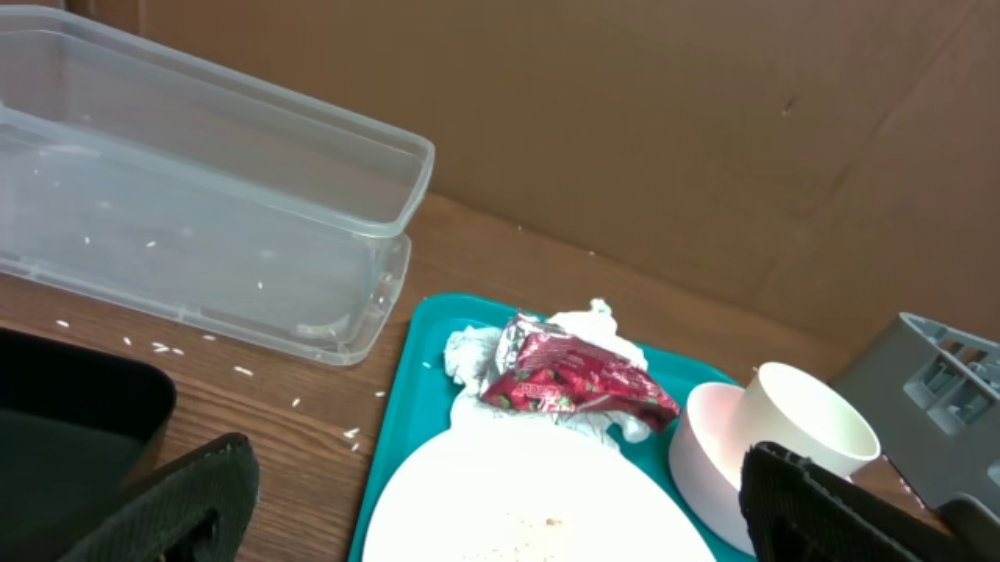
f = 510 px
- Along the line the hand is pointing, how far ahead of the fingertips does the teal tray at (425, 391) lie? Answer in cm. A rough figure will do. Just the number.
= 20
- Determine the left-right offset of the teal tray from the fingertips. Answer in cm. A rough figure will do.
= 5 left
